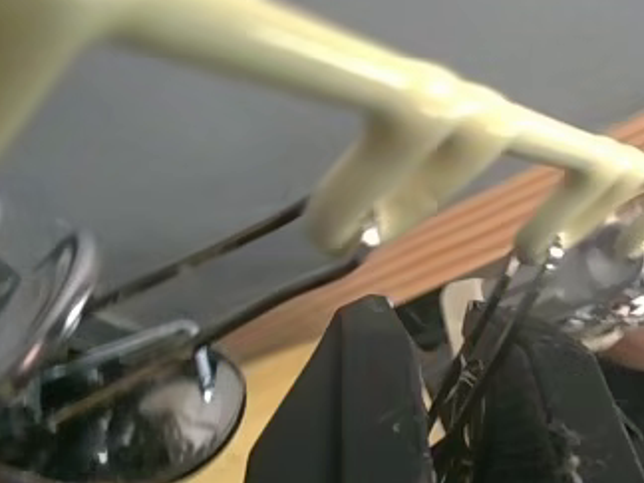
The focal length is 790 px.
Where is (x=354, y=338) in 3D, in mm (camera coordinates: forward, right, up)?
(79, 3, -10)

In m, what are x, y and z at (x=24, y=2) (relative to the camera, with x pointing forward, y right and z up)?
(0.075, -0.027, 0.022)

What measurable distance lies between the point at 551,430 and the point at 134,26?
59 millimetres

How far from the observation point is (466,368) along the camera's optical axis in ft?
0.277

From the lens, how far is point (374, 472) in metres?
0.065

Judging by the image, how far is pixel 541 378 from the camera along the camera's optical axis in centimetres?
7.3

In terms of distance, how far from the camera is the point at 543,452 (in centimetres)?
6.6

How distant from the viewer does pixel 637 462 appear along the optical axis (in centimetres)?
6.6

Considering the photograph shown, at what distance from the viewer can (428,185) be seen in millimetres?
82

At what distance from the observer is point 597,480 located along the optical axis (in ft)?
0.206

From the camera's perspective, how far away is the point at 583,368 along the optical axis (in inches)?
2.95
